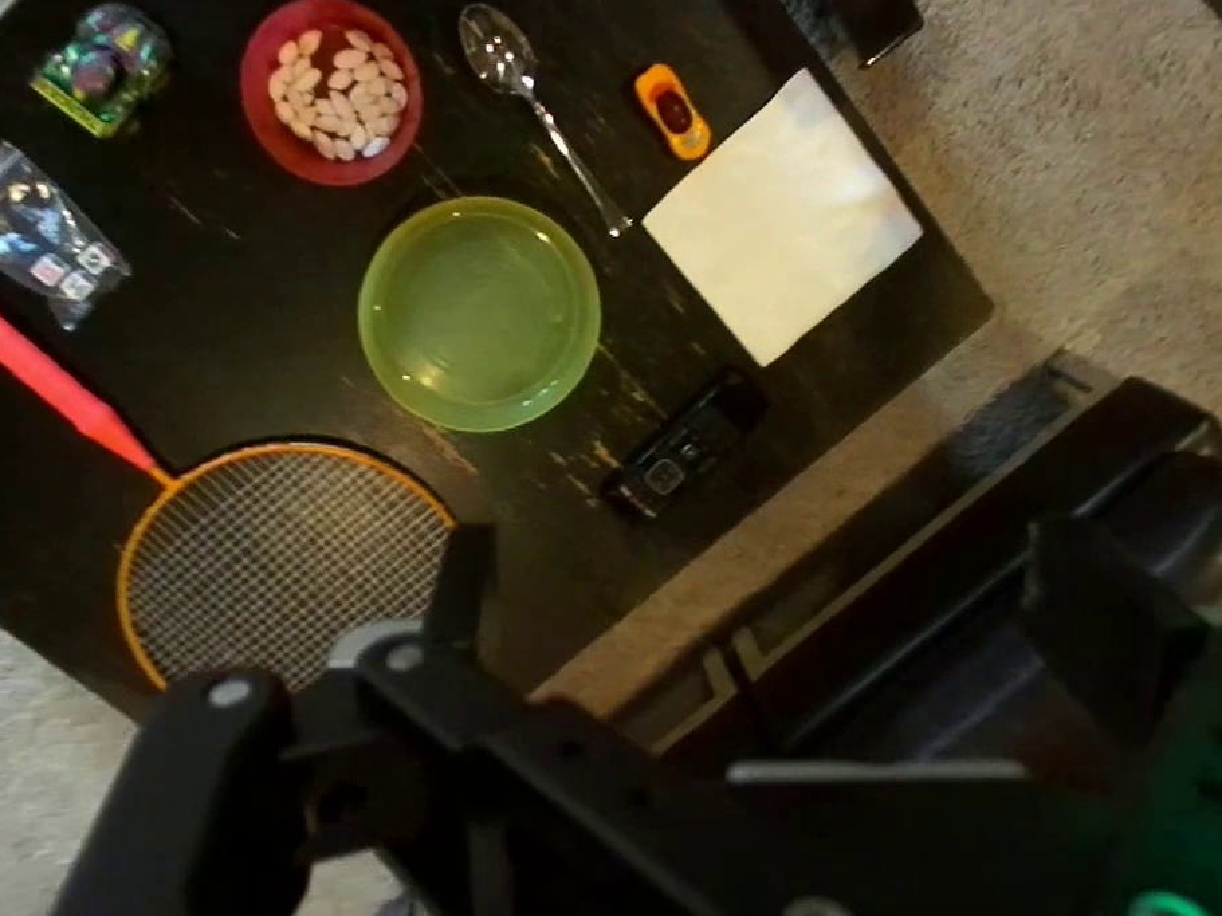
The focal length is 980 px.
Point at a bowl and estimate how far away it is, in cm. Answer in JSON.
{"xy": [258, 105], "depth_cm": 70.1}
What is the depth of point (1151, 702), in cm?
12.6
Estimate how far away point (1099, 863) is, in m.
0.077
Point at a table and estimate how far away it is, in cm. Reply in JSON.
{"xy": [254, 354], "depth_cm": 77.3}
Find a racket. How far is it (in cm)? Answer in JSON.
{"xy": [286, 559], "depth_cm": 83.8}
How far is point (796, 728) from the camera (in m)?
1.172
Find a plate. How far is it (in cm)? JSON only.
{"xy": [479, 314], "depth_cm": 77.9}
